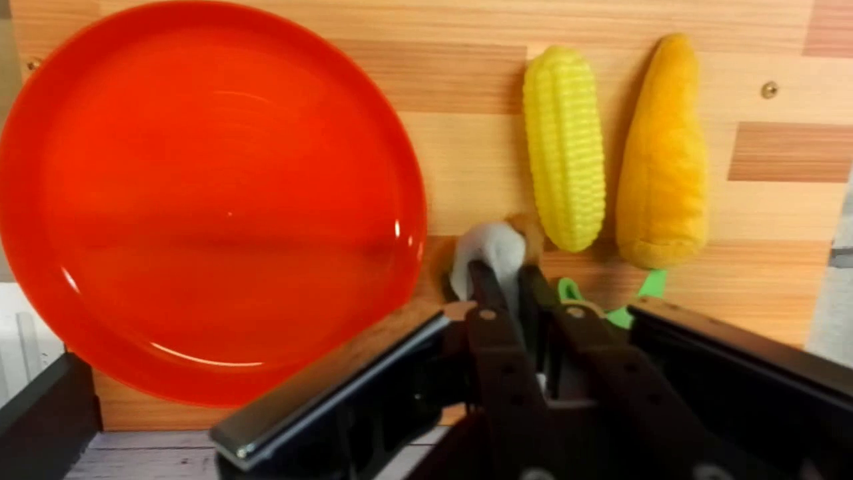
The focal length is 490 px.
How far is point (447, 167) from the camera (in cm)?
24.0
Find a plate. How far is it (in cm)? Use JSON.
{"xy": [212, 167], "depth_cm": 23.0}
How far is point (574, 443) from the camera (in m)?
0.085
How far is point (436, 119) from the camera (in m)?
0.233
